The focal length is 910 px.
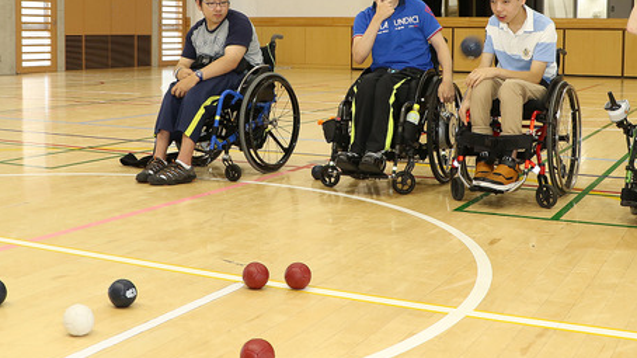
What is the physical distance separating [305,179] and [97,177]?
106cm

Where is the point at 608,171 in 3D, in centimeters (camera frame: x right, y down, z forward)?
(161, -4, 501)

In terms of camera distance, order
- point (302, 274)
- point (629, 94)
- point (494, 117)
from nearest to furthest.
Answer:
point (302, 274)
point (494, 117)
point (629, 94)

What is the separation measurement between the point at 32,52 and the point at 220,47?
1100 cm

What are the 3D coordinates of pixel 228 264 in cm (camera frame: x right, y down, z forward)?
(-29, 28, 300)

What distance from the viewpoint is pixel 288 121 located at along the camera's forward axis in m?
7.20

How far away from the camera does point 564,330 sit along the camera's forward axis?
2.35 m

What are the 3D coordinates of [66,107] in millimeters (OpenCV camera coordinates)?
(-2383, -680, 8714)

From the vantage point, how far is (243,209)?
3912mm

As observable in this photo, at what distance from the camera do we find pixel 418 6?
14.6 feet

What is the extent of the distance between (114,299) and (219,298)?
0.30 metres

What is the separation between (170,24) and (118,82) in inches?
207

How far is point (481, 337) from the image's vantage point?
7.53 ft

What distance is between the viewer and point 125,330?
2.36 meters

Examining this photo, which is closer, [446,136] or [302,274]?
[302,274]

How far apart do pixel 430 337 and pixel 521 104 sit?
1.85 meters

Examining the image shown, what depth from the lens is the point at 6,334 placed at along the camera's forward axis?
2324mm

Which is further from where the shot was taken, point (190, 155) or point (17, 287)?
point (190, 155)

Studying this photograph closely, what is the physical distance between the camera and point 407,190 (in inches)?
167

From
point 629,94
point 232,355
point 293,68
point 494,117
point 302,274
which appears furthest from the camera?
point 293,68

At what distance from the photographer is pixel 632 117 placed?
808cm

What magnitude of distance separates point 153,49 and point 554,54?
1395 centimetres

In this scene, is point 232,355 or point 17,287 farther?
point 17,287
